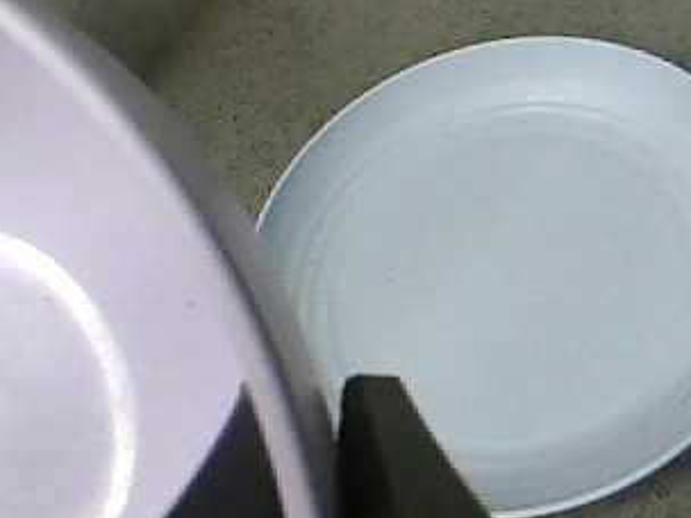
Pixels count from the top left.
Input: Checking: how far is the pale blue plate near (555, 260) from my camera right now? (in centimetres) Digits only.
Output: 45.7
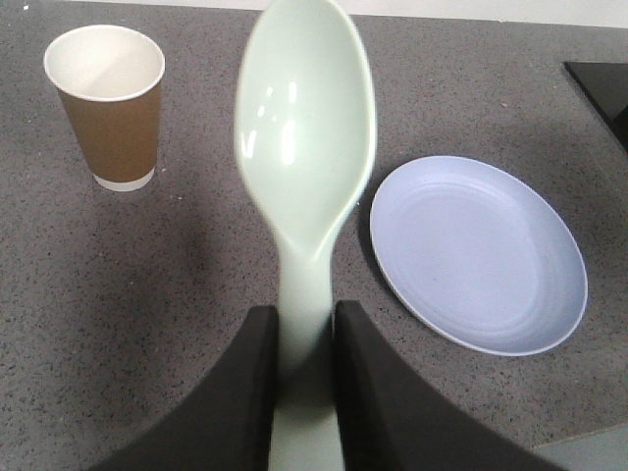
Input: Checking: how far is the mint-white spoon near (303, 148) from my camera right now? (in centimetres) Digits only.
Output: 13.3
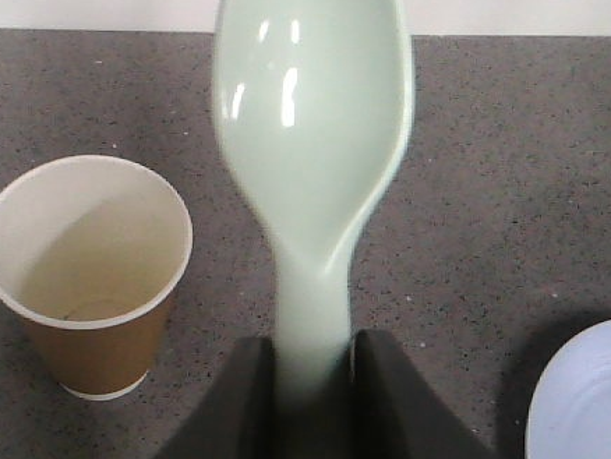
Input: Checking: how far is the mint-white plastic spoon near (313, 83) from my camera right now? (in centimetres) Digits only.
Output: 13.2
